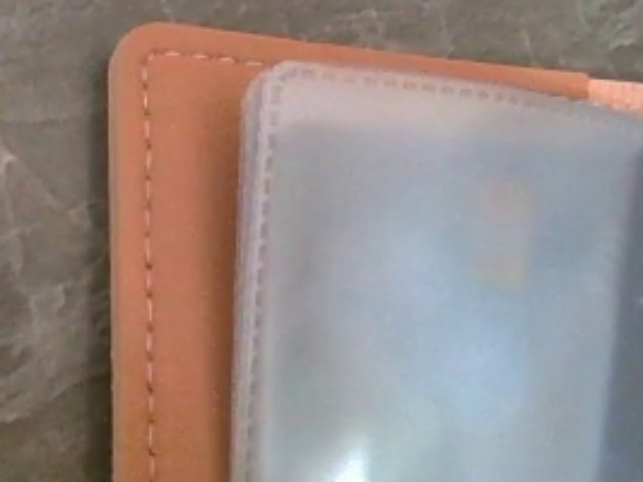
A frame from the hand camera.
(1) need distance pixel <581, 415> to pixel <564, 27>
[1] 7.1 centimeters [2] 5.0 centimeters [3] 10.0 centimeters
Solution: [2]
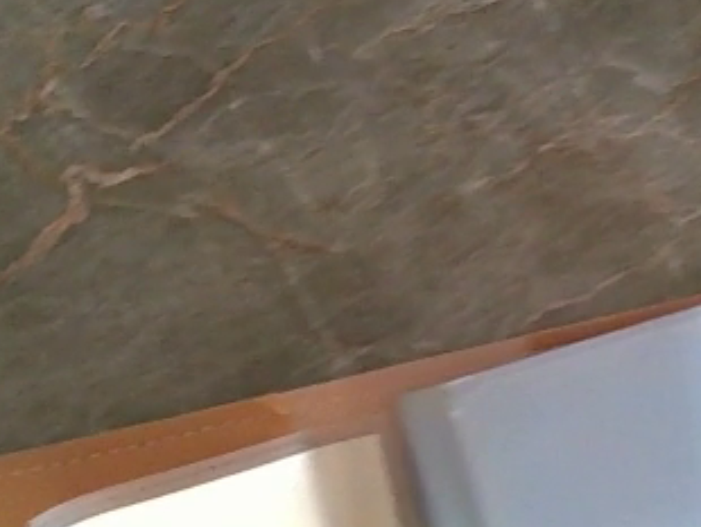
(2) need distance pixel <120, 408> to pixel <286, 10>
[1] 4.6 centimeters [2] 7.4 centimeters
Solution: [2]
